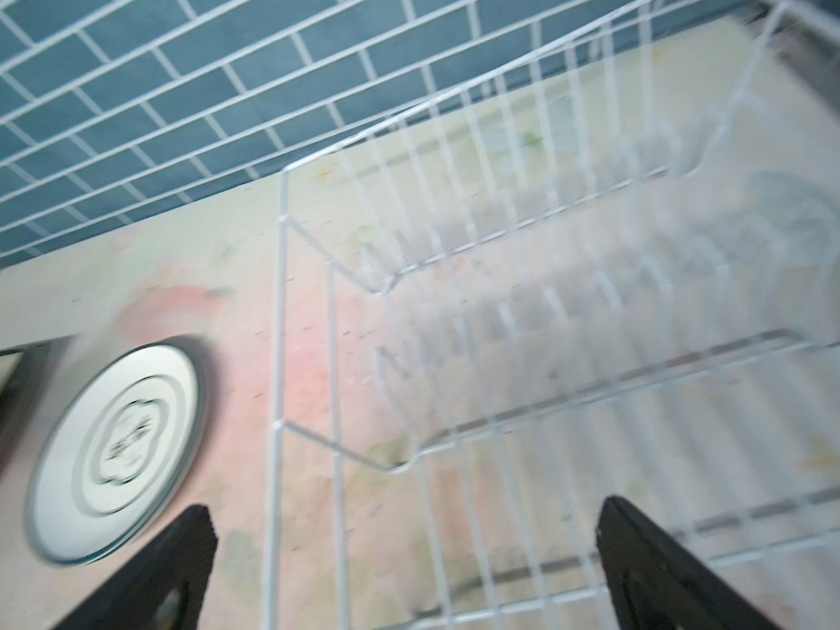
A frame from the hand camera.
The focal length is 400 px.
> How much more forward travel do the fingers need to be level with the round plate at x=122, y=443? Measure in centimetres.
22.7 centimetres
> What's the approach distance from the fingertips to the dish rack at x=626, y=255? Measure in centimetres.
22.2 centimetres
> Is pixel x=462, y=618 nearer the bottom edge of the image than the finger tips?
Yes
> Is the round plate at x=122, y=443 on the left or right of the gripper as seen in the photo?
Left
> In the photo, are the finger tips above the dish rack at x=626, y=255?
No
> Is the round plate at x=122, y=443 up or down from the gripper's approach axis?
Down
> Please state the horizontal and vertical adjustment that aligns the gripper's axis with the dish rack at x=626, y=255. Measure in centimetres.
Right 17.8 centimetres; down 2.4 centimetres
